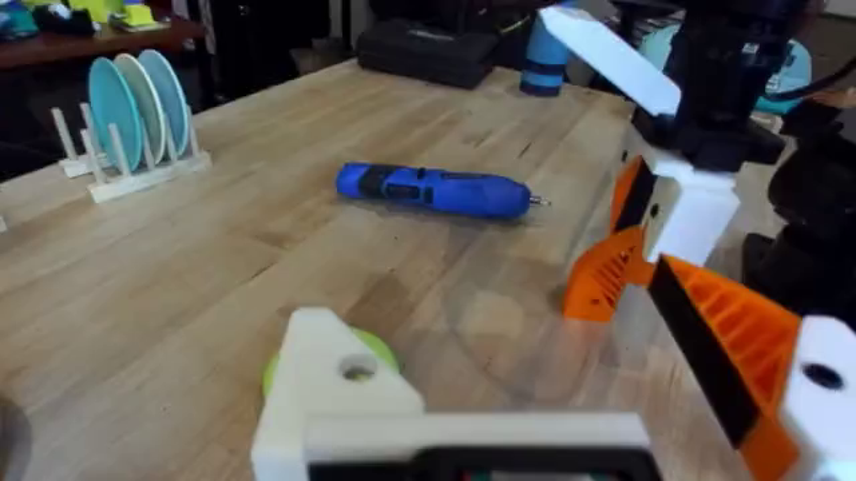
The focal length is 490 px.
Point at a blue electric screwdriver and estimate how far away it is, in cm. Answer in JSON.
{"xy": [436, 190], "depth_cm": 50.0}
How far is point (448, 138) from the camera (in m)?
0.685
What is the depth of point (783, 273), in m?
0.423
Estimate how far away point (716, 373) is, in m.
0.130
